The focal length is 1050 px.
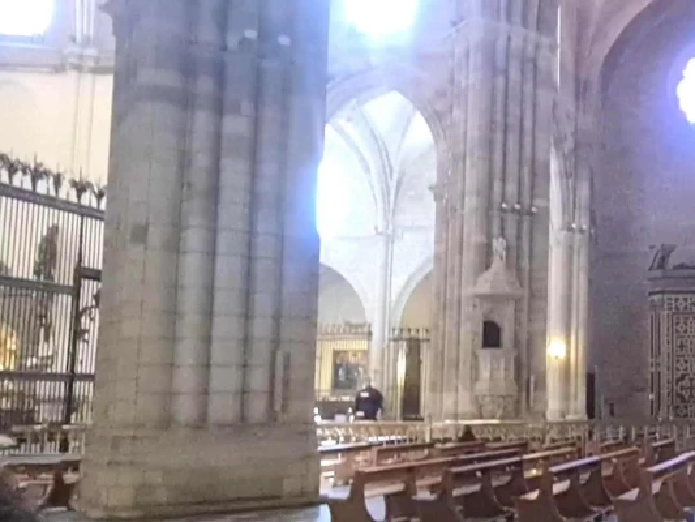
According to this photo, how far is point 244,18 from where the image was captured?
40.4 ft

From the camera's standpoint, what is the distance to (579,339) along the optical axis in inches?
1273

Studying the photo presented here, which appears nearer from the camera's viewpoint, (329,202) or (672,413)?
(672,413)

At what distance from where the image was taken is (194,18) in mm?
12099

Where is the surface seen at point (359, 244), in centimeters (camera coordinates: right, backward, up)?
(44, -3917, 61)

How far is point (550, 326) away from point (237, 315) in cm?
2198

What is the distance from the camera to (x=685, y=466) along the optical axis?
13059 millimetres

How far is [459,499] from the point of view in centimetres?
1099

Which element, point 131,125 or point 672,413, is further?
point 672,413

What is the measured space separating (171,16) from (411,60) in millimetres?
17976

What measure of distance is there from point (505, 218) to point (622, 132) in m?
11.3

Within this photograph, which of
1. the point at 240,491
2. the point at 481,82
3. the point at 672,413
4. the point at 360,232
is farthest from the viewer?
the point at 360,232

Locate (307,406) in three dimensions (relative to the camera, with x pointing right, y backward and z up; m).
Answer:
(-0.47, -12.27, -1.70)

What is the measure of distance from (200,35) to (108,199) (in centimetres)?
214

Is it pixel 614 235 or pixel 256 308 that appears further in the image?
pixel 614 235

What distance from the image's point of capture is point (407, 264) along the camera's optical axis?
38413 millimetres

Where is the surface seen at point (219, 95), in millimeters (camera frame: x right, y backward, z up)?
(-1462, -12056, 1889)

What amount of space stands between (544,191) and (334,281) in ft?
50.6

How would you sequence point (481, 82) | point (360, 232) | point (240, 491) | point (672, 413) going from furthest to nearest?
point (360, 232)
point (672, 413)
point (481, 82)
point (240, 491)

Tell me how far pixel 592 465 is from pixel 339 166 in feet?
93.3

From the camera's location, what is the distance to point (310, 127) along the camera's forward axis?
12721 mm

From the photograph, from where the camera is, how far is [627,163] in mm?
34236

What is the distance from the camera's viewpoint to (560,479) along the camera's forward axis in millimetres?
11358
